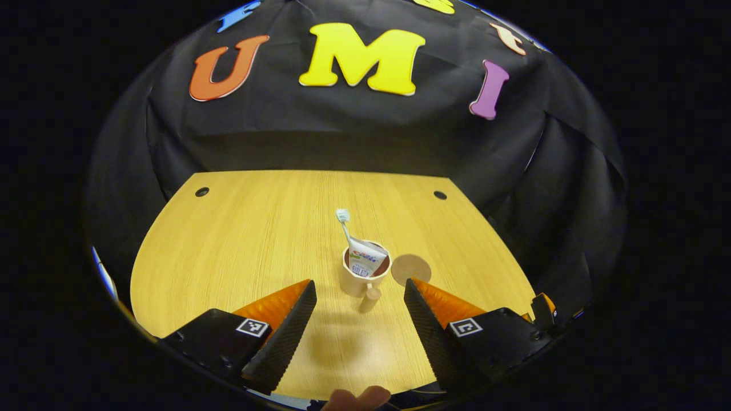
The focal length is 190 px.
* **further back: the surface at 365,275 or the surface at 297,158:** The surface at 297,158
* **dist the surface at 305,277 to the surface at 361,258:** 156 millimetres
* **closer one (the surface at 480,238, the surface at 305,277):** The surface at 305,277
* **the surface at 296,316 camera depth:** 91 millimetres
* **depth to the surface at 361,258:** 206 millimetres
